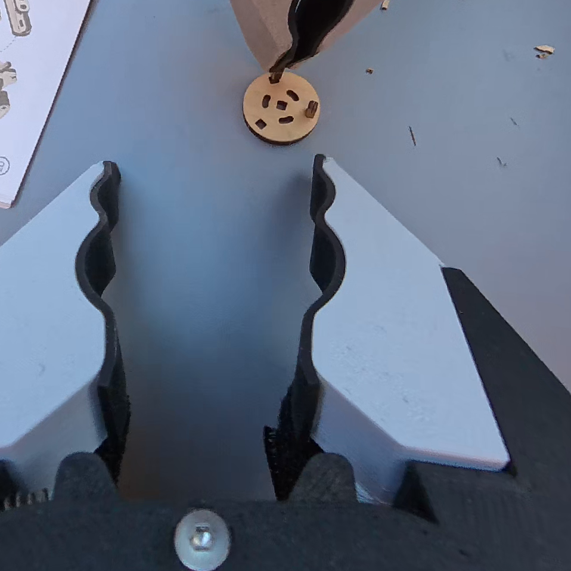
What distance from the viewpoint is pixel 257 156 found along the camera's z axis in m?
0.154

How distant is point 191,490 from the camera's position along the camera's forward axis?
0.143 metres

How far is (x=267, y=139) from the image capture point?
0.503 feet

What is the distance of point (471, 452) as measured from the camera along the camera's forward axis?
7.0 cm

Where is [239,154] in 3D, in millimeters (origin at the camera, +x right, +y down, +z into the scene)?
(-16, -45, 153)

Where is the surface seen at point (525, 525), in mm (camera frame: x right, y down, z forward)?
(26, 26, 65)

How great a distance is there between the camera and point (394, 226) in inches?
4.19

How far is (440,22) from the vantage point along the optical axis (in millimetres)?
170

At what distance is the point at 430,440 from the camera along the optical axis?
0.071 meters

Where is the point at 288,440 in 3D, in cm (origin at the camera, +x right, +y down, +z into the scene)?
(-0.1, 4.2, 14.9)

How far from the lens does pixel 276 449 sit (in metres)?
0.148

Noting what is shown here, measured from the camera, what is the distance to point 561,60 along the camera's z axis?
0.176 metres
